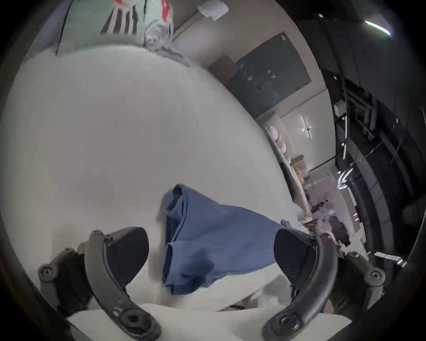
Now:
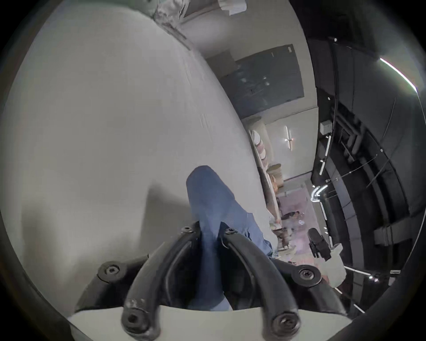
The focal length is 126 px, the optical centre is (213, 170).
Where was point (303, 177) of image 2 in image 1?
[328, 164]
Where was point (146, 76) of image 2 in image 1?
[155, 106]
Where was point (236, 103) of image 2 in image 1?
[247, 102]
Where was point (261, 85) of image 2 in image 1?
[267, 80]
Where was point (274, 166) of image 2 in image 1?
[296, 158]
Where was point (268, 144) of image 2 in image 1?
[287, 137]
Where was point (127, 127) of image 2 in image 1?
[150, 158]
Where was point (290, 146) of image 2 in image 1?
[309, 135]
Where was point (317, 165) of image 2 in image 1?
[339, 150]
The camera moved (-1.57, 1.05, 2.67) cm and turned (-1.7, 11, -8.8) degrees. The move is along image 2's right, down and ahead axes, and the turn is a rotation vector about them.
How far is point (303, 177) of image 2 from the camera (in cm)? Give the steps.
Same point in image 1: (328, 164)
Lens distortion: too large to triangulate
Depth by eye ≈ 540.4 cm
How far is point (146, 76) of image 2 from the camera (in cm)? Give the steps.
Same point in image 1: (155, 106)
Lens distortion: too large to triangulate
Depth by eye ≈ 15.3 cm
